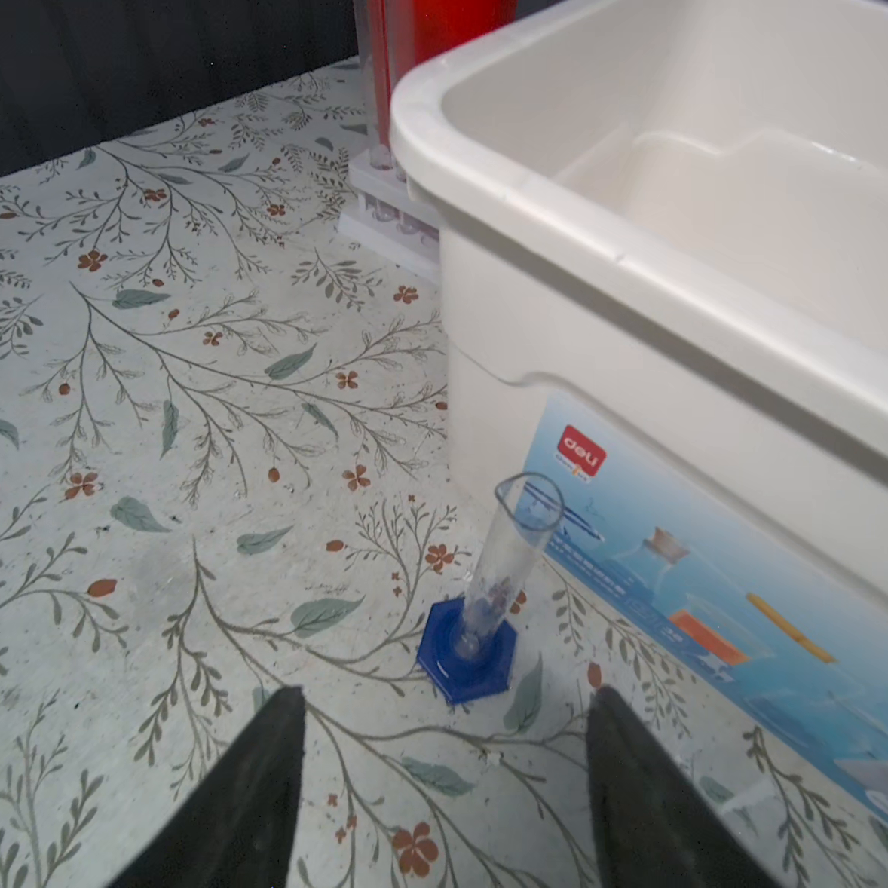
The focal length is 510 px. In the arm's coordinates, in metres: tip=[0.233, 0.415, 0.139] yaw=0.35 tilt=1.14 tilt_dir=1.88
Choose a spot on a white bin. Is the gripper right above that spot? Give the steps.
White bin: at (635, 257)
Spot straight below the gripper: (414, 787)
Offset right in the image ≈ 0.035 m
Offset up in the image ≈ 0.068 m
Image right, in the arm's axes = (cos(yaw), sin(yaw)) = (cos(0.35), sin(0.35)) = (0.939, 0.343)
Image up, in the arm's axes = (-sin(yaw), cos(yaw)) = (-0.343, 0.939)
Move = offset right · image right + offset up · image up = 0.035 · (0.939, 0.343) + 0.068 · (-0.343, 0.939) = (0.010, 0.076) m
Target = tip + move = (0.233, 0.415) + (0.010, 0.076) = (0.243, 0.491) m
Length of the move = √(0.010² + 0.076²) = 0.077 m
Lined up (within 0.02 m)? 0.077 ≥ 0.02, so no
